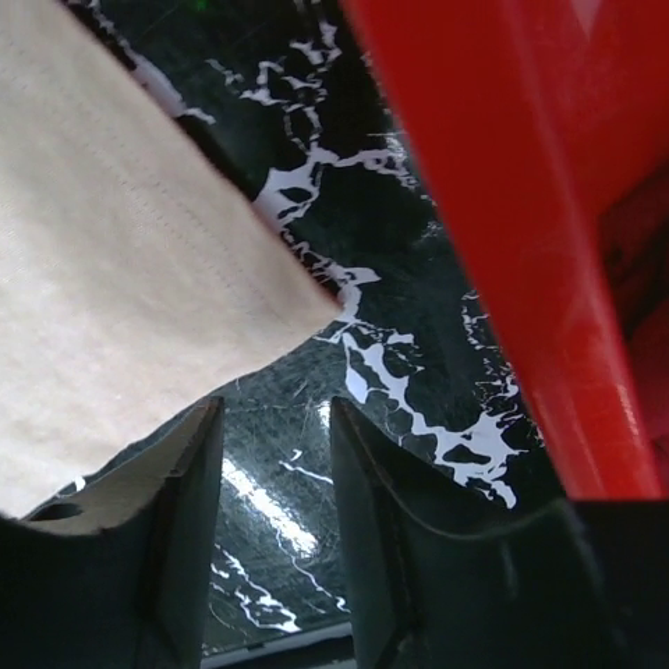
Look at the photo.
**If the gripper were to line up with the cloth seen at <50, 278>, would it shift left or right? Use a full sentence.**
For alignment with the cloth seen at <50, 278>, the direction of travel is left.

